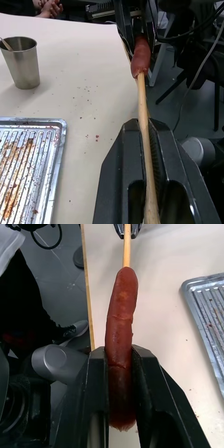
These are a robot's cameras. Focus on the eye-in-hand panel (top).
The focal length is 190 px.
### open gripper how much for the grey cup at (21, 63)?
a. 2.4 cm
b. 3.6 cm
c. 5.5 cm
c. 5.5 cm

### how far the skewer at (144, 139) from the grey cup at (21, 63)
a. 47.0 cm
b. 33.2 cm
b. 33.2 cm

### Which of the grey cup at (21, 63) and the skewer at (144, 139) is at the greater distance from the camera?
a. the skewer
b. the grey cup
b. the grey cup

